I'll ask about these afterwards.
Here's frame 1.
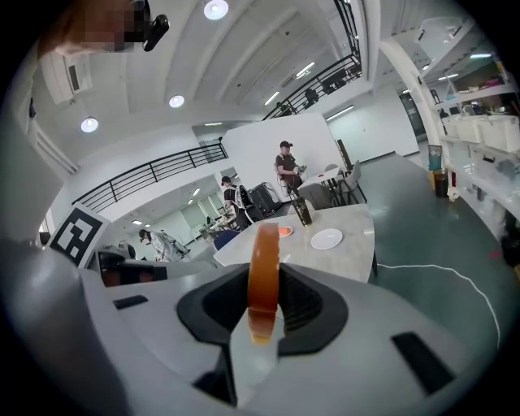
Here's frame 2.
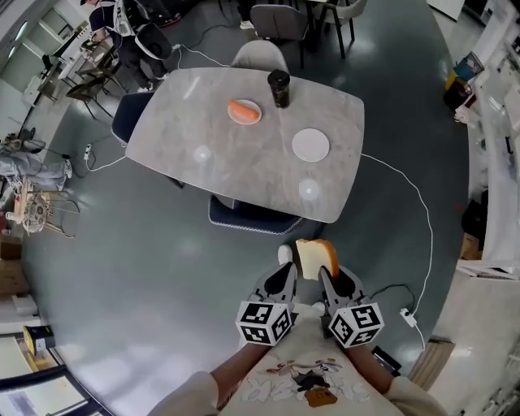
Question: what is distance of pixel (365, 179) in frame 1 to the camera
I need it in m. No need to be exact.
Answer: 2.7 metres

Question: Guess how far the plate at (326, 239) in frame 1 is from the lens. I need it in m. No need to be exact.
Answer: 0.5 metres

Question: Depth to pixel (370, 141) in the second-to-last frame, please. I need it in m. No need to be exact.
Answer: 3.1 metres

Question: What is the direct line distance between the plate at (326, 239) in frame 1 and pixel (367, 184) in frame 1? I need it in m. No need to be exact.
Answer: 3.0 metres

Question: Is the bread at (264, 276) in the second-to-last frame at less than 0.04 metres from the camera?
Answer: no

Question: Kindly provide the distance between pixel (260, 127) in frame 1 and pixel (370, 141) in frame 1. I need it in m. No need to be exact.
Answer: 3.8 metres

